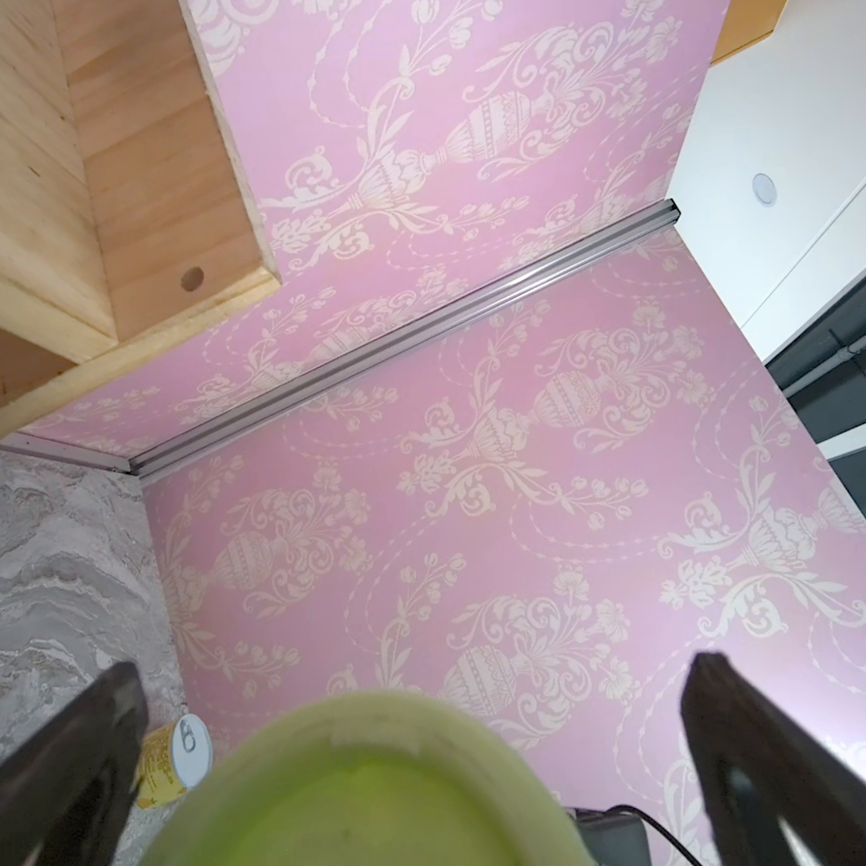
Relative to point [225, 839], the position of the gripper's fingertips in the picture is higher.
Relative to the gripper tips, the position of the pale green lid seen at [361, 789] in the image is lower.
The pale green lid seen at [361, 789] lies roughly 0.017 m from the fingertips.
